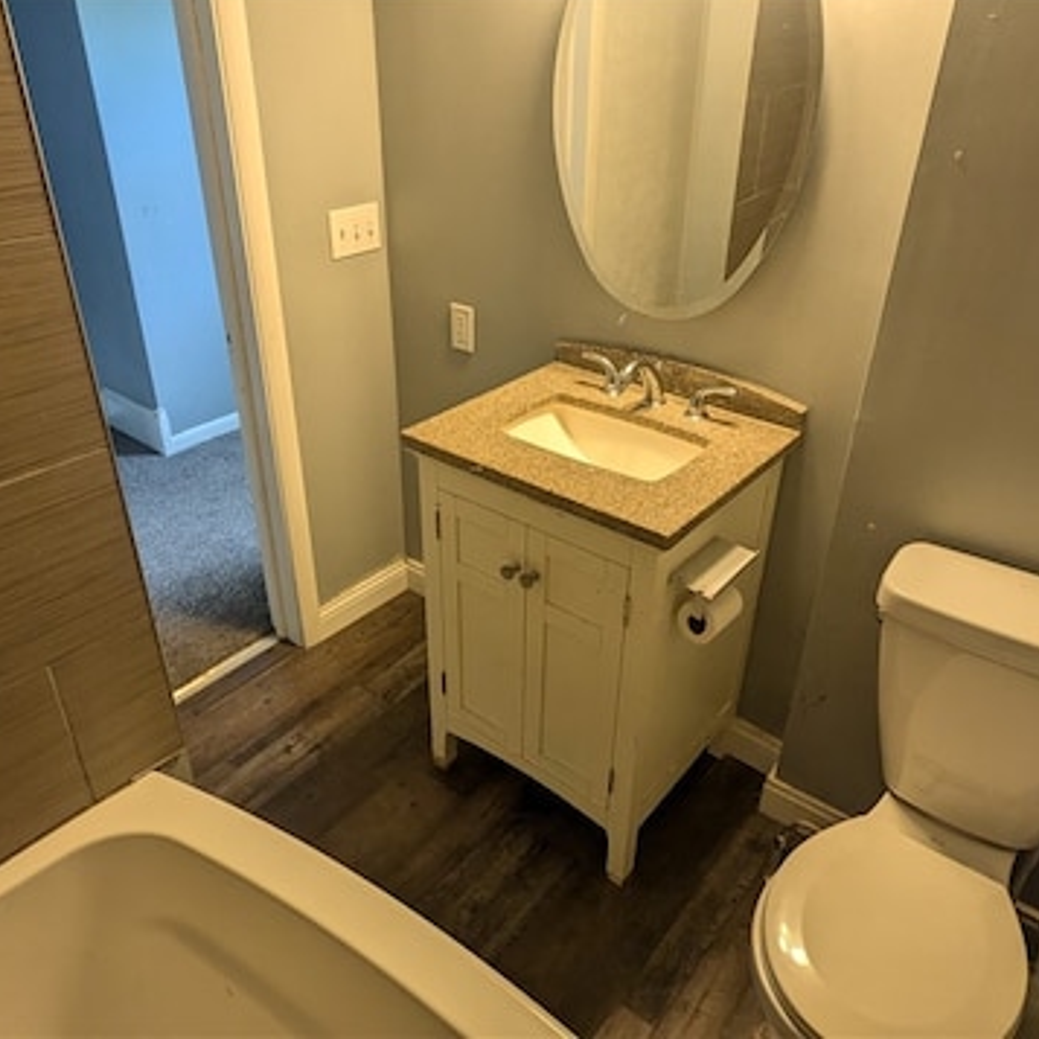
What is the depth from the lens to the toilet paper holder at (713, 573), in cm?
138.7
